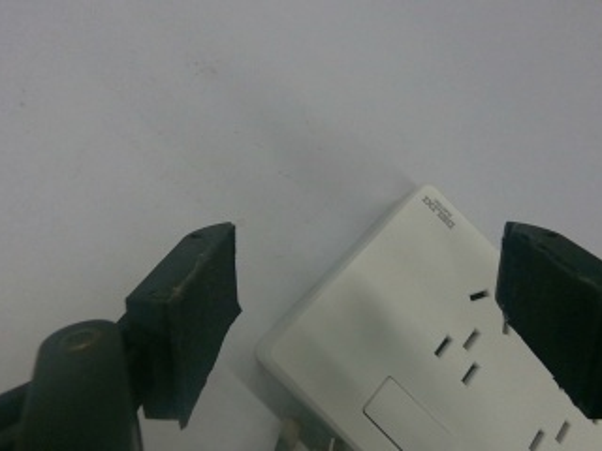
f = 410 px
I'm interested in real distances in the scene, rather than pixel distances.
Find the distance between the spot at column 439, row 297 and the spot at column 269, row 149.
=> roughly 9 cm
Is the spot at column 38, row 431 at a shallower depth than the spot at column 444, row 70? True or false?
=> true
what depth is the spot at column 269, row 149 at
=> roughly 17 cm
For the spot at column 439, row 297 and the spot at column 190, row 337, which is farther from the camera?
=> the spot at column 439, row 297
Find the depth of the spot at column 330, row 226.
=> roughly 16 cm
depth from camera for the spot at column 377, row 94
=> roughly 18 cm
